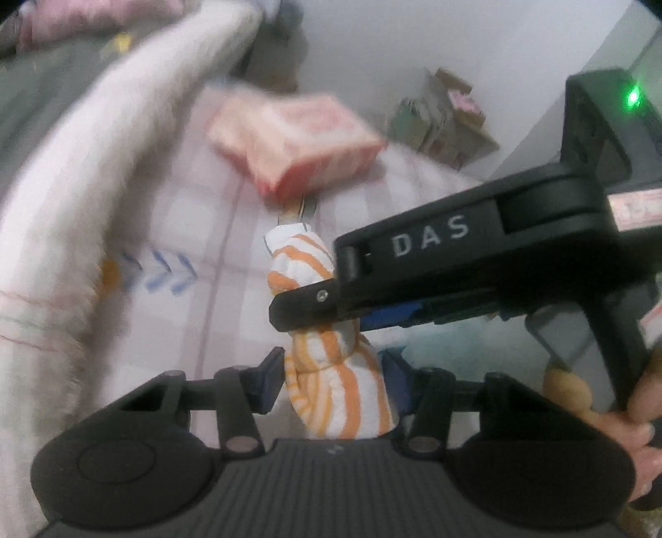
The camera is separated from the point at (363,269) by 3.1 inches.
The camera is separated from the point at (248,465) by 2.1 inches.
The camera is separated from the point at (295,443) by 2.4 inches.
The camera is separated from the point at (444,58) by 51.5 inches.
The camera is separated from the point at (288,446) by 2.3 inches.
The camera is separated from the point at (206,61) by 12.8 inches.
